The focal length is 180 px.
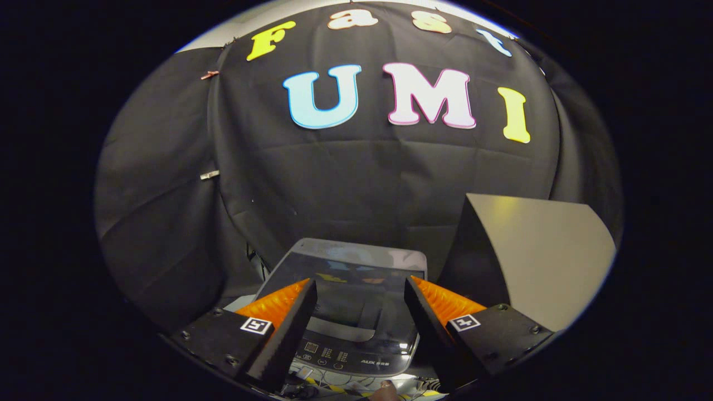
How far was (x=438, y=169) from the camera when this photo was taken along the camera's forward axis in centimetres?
63.2

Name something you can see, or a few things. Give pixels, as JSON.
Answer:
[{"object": "grey panel", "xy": [546, 250]}, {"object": "washing machine", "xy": [356, 312]}]

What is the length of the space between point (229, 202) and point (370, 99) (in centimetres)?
87.7

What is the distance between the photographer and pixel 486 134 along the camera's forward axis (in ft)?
1.758

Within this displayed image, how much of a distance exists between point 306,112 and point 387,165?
0.397 m

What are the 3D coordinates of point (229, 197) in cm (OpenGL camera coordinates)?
(-69.1, 6.2, -77.9)

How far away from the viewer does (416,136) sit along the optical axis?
58.9cm

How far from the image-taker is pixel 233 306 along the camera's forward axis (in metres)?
0.738

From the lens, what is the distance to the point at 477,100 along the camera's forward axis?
47.6 cm

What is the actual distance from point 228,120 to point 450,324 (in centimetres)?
104.6

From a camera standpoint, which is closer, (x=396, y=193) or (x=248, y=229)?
(x=396, y=193)

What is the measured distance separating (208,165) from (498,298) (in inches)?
43.69

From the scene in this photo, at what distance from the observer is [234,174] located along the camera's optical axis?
28.98 inches

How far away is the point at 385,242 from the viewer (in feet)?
2.635

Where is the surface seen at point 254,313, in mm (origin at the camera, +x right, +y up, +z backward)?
(-65, -74, -79)

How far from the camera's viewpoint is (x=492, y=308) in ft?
0.224

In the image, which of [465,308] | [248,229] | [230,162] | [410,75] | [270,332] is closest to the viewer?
[270,332]

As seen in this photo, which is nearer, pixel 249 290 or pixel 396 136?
pixel 396 136
